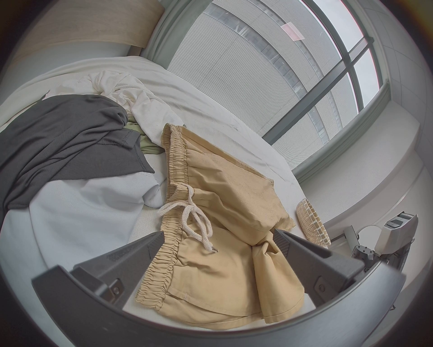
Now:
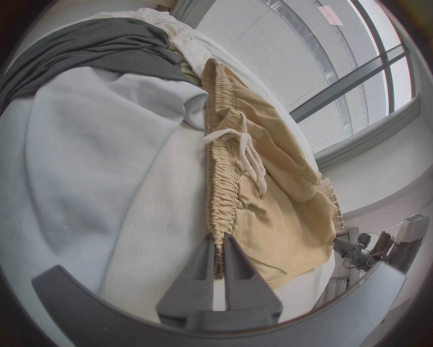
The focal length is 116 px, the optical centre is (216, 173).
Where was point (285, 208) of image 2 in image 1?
[248, 255]
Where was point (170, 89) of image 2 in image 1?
[125, 190]
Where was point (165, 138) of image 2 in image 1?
[130, 229]
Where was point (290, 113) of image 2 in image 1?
[264, 136]
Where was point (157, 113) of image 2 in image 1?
[121, 210]
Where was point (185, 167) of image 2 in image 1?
hidden
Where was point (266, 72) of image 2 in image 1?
[237, 102]
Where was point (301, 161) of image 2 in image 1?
[253, 218]
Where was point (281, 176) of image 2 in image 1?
[238, 231]
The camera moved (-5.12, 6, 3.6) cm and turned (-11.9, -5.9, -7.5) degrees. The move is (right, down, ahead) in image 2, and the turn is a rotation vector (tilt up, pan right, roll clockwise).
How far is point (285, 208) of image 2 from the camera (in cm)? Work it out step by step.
Match in image 1: (248, 255)
Lens distortion: too large to triangulate
Estimated depth ≈ 16.6 cm
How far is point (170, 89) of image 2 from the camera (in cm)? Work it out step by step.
Match in image 1: (125, 190)
Lens distortion: too large to triangulate
Estimated depth ≈ 9.0 cm
